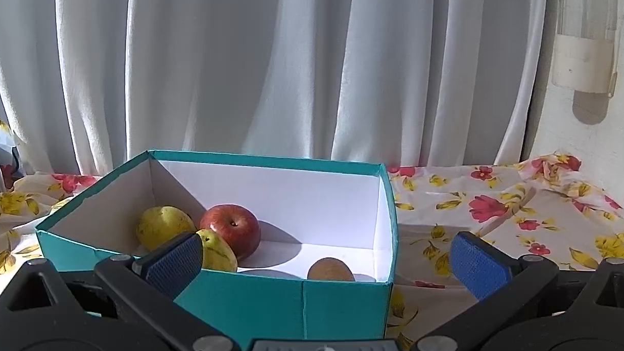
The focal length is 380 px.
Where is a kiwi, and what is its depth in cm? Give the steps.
Position in the image: (330, 271)
Edge pixels: (309, 268), (350, 270)
Size in the image = √((350 − 309)² + (270 − 268)²) = 41 px
Physical size ≈ 3.9 cm
Distance from the camera = focal length × physical size ÷ size in the image = 380 × 3.9 ÷ 41 = 36.1 cm
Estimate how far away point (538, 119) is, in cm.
65.8
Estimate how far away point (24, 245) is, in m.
0.377
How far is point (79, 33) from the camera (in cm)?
47.3
